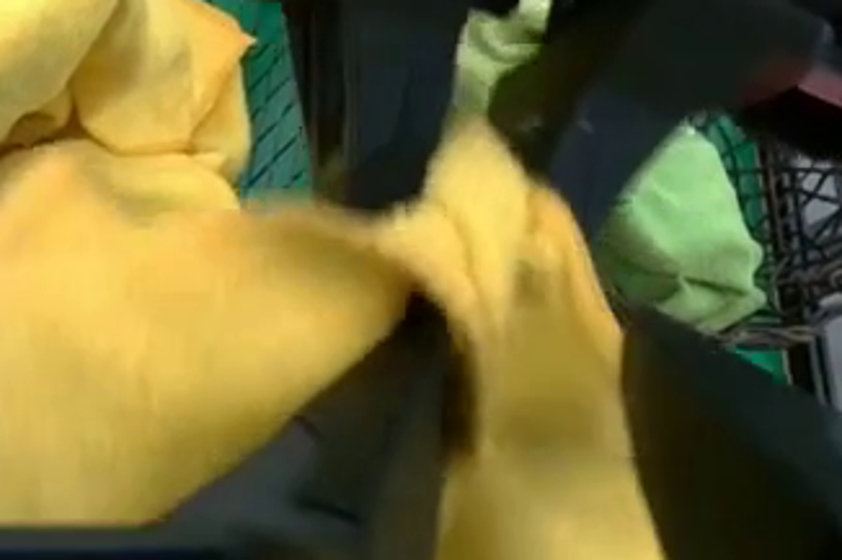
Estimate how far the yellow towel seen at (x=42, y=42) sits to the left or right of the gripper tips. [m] 0.145 m to the left
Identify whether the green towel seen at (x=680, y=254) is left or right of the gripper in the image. right
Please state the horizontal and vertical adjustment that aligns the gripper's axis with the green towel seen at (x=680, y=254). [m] 0.100 m to the right, then 0.096 m down
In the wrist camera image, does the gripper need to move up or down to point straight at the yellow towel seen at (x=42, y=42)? up
